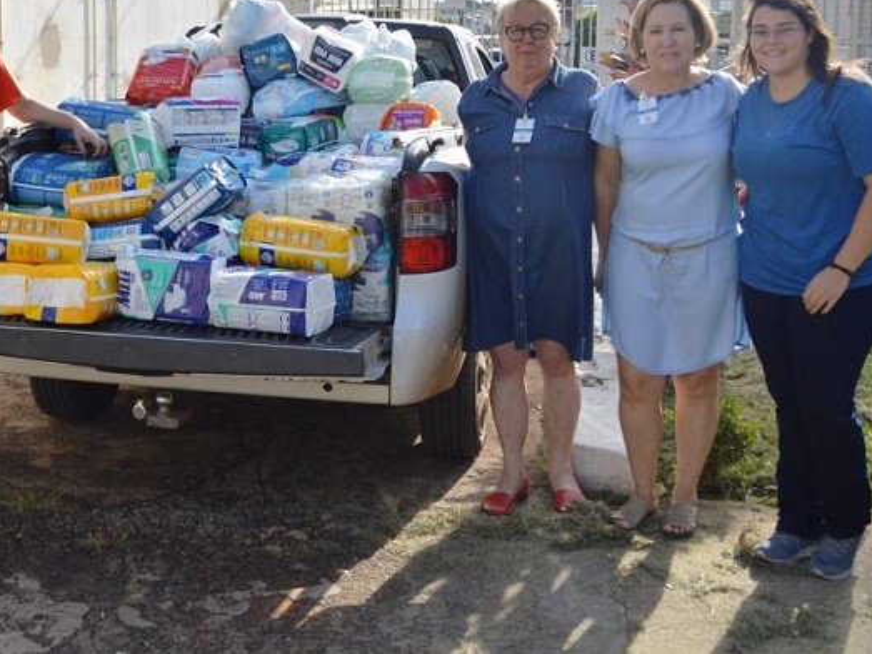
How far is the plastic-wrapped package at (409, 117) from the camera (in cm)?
516.0
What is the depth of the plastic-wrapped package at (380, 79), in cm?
541.8
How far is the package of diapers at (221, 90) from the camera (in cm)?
546.7
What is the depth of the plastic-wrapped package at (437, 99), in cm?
588.7
